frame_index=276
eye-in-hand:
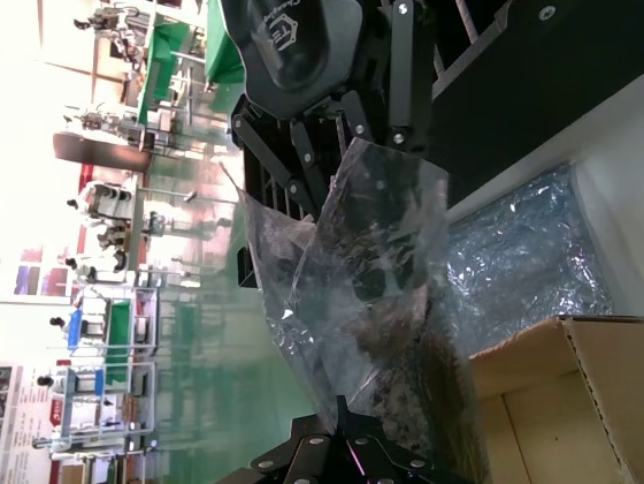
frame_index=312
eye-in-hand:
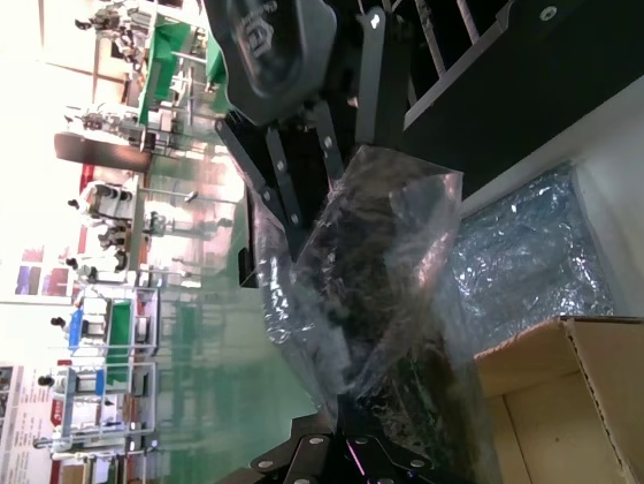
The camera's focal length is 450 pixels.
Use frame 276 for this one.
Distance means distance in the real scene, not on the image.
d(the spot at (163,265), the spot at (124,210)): 7.5ft.
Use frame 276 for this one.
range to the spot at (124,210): 15.2ft.
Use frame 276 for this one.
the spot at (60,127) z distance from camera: 24.4ft.
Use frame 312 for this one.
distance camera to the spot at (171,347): 19.2ft.
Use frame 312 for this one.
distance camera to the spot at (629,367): 0.8ft.
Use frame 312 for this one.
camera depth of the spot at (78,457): 18.6ft.
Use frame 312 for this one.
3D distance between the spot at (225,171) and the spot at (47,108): 15.5ft.
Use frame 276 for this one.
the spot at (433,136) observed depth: 1.3ft.
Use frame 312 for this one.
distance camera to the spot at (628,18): 1.0ft.
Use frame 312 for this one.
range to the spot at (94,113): 21.0ft.
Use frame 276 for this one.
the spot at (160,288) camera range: 22.5ft.
